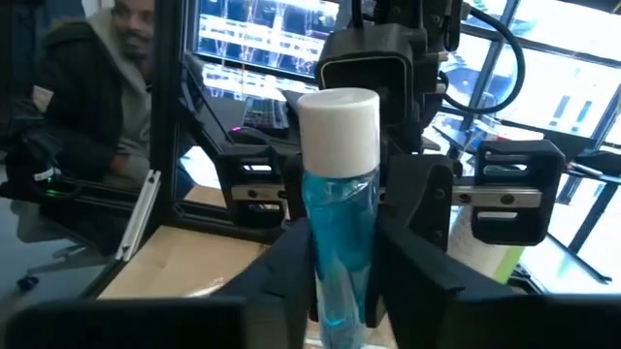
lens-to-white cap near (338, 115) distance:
8.0 centimetres
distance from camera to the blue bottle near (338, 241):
9.3 centimetres
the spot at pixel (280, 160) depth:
19.6 centimetres
